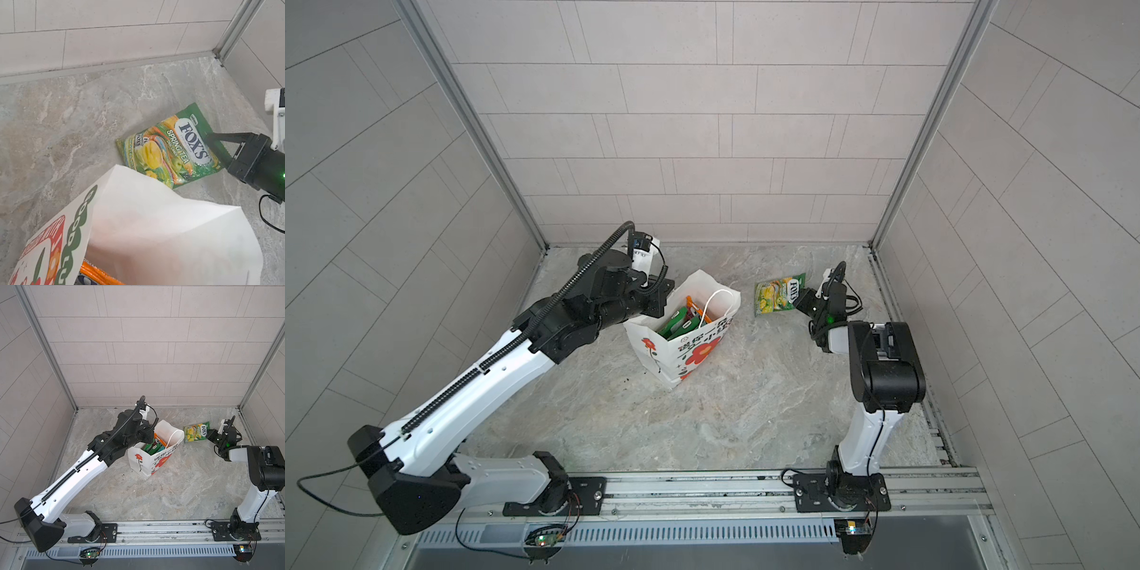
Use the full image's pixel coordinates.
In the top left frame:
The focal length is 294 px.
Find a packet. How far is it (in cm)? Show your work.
Position in the image: (170, 150)
Opposite edges: (156, 124), (185, 183)
Size in the image = √((185 - 156)² + (183 - 124)²) = 66 px
Real size ≈ 11.3 cm
Distance = focal length · real size / size in the image = 294 · 11.3 / 66 = 50.3 cm
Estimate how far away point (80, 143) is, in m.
0.529
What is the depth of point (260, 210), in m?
0.566
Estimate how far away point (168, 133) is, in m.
0.536
